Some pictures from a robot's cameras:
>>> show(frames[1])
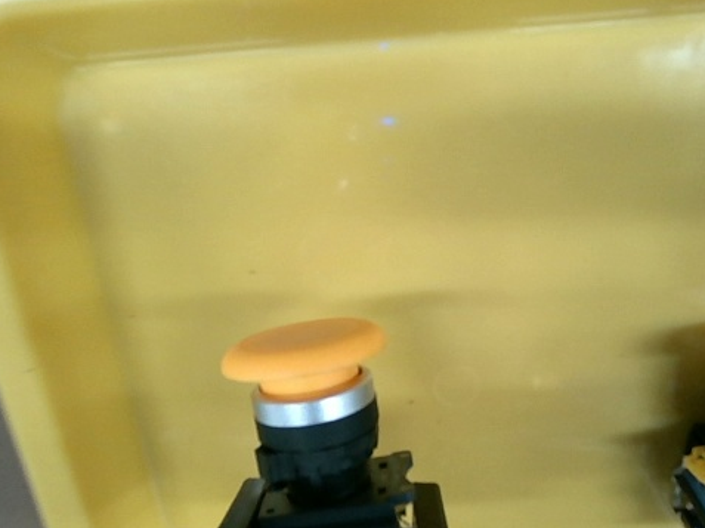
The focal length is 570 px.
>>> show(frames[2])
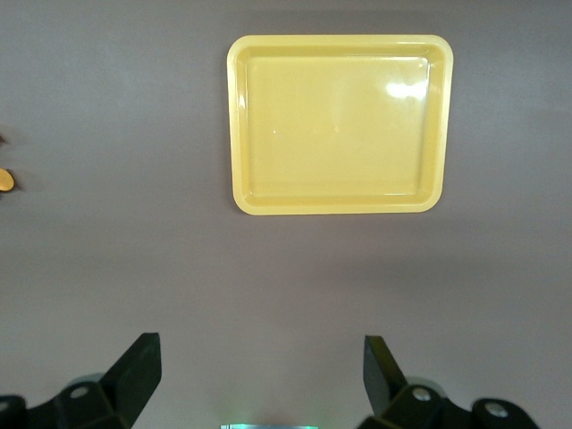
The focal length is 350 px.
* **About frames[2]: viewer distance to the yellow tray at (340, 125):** 550 mm
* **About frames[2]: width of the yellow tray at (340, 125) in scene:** 332 mm
